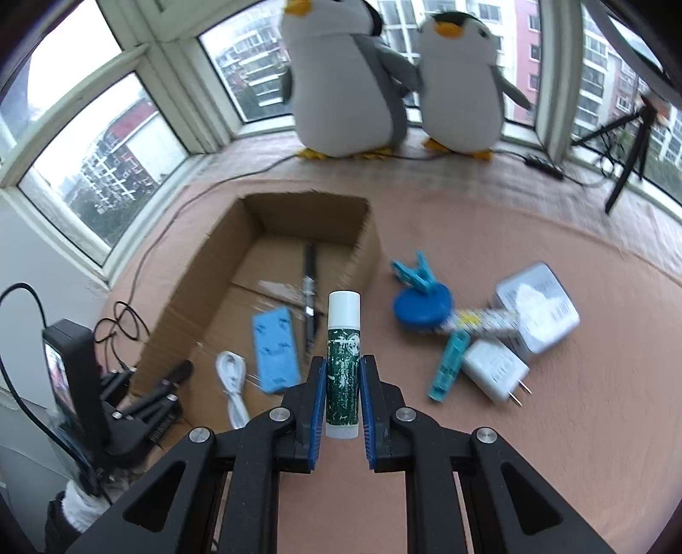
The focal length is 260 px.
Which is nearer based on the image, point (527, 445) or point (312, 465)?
point (312, 465)

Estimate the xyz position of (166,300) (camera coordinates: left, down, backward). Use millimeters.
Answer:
(254, 6, -319)

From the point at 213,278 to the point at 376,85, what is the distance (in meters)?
0.31

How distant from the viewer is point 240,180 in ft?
1.35

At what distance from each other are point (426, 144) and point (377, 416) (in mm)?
386

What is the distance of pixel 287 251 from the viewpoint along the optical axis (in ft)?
0.95

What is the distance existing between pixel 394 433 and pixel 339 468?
142 mm

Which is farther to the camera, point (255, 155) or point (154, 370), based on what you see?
point (255, 155)

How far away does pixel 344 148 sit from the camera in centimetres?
34.3

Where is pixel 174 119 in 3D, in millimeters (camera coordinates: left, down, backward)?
(399, -420, -423)

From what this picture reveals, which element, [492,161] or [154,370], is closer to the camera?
[154,370]

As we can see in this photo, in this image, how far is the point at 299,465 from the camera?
0.209 feet

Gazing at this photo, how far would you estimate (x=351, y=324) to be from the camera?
119mm

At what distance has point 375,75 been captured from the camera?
9.65 inches

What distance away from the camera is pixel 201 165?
51.9cm

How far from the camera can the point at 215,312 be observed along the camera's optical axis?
0.911 feet

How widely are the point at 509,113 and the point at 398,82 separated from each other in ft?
0.68

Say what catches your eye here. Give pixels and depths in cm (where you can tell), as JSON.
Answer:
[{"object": "white plug adapter", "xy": [496, 368], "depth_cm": 16.4}, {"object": "coiled white cable", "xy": [232, 383]}, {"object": "blue clip", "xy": [415, 270], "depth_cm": 22.1}, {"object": "pink-covered bench", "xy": [554, 447]}, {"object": "open cardboard box", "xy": [187, 298], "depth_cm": 24.3}, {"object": "round blue lid-like disc", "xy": [422, 307], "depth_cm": 20.4}]
